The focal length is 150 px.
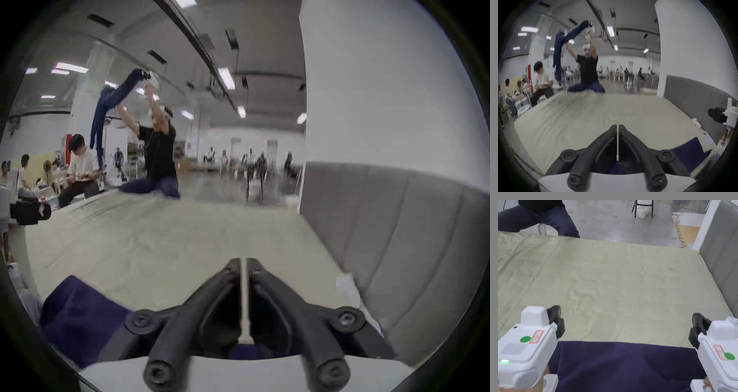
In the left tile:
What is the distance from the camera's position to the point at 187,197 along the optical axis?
2996 mm

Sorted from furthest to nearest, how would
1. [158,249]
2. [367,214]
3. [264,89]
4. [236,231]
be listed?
[264,89] > [236,231] > [158,249] > [367,214]

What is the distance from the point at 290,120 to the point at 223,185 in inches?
272.52

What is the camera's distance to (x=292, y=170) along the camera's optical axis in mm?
6759

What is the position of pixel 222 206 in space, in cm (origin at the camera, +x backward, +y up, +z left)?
(-104.3, -7.2, 16.6)

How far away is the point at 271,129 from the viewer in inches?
329.34

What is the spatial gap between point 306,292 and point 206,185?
4235 millimetres

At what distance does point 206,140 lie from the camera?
28.561 ft

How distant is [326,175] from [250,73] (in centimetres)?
484.4

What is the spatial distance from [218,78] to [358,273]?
565.5 centimetres

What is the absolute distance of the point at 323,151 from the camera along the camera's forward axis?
2.932 feet

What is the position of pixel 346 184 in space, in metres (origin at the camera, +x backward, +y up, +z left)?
(-0.474, 0.047, -0.391)

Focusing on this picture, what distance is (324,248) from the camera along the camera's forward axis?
57.5 cm

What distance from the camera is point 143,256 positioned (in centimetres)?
41.2

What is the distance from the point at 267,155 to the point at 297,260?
880.2cm

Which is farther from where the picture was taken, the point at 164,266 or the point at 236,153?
the point at 236,153

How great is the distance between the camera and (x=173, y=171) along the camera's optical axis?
144.9 cm

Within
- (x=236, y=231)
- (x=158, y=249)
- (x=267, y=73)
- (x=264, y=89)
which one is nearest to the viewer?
(x=158, y=249)

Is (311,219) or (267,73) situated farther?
(267,73)

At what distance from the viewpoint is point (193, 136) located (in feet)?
28.644

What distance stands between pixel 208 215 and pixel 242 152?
332.65 inches

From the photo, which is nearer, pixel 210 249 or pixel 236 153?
pixel 210 249

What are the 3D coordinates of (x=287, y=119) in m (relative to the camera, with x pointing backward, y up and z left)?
(-8.188, 4.938, -2.707)
